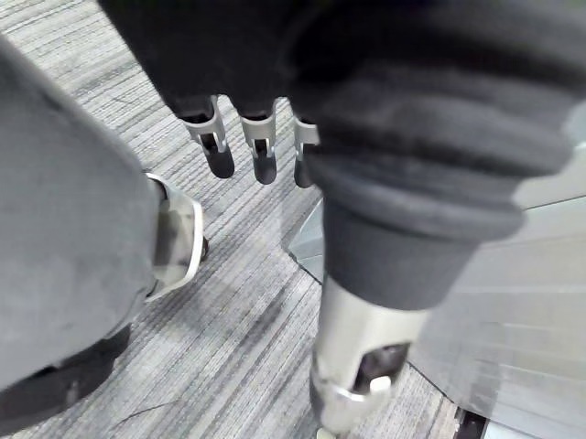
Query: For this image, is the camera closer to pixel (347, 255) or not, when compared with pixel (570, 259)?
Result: Yes
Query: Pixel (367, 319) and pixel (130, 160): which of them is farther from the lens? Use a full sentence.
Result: In terms of distance to the camera, between pixel (367, 319) and pixel (130, 160) the larger belongs to pixel (130, 160).
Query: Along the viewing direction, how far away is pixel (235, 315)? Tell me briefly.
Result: Looking through the camera, pixel (235, 315) is about 40.7 centimetres away.
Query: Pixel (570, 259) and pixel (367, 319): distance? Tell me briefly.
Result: As the crow flies, pixel (570, 259) to pixel (367, 319) is 15.5 centimetres.
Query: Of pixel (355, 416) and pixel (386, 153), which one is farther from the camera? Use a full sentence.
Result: Seen from the camera, of pixel (386, 153) and pixel (355, 416) the further one is pixel (355, 416).
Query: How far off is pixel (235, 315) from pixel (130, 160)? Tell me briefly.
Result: The distance separating pixel (130, 160) and pixel (235, 315) is roughly 32.5 centimetres.
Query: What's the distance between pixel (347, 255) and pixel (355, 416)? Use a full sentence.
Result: A straight line from pixel (347, 255) to pixel (355, 416) would be 6.6 centimetres long.
